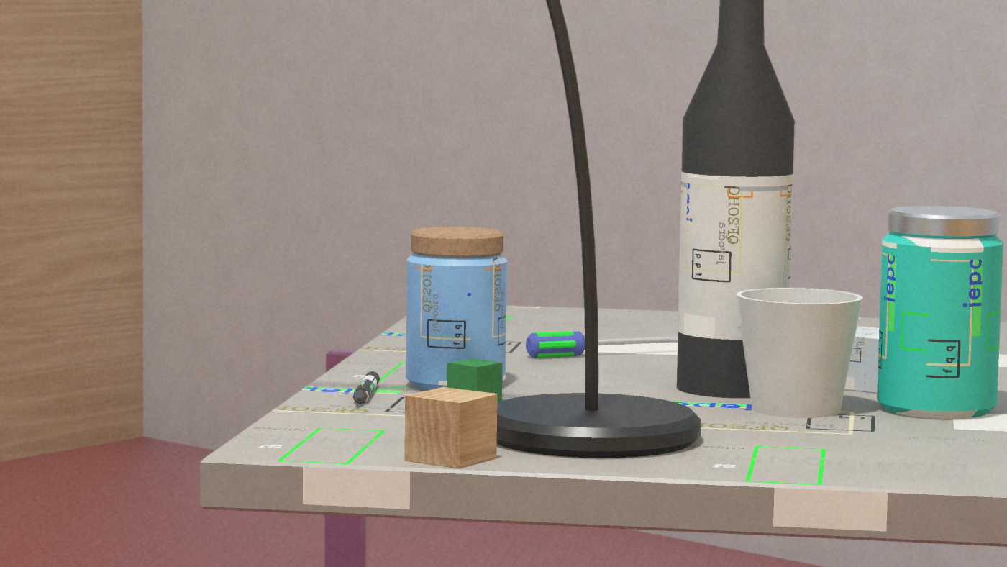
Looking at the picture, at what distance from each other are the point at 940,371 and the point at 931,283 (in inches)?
2.27

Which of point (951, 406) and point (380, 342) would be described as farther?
point (380, 342)

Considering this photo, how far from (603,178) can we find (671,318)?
247.7 cm

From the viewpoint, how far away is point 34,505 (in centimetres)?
471.3

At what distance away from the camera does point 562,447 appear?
1477 millimetres

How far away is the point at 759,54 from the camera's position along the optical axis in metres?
1.691

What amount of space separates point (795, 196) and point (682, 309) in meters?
2.609

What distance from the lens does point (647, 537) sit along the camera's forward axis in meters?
4.523

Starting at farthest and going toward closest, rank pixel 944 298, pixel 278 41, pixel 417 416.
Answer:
pixel 278 41 → pixel 944 298 → pixel 417 416

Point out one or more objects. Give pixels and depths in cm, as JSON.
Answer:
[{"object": "jar", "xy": [940, 312], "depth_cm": 161.4}, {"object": "pen", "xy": [366, 387], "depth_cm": 166.0}]

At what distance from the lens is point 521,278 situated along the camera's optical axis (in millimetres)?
4699

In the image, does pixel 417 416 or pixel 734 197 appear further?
pixel 734 197

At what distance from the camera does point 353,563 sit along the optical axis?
404.6 centimetres

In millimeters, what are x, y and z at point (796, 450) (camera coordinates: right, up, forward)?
(177, -100, 1513)

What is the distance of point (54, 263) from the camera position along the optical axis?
204.30 inches

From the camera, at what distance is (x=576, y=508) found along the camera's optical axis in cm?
142.9

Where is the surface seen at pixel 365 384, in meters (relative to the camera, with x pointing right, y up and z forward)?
(-0.092, -0.067, 1.667)

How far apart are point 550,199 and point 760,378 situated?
9.899ft
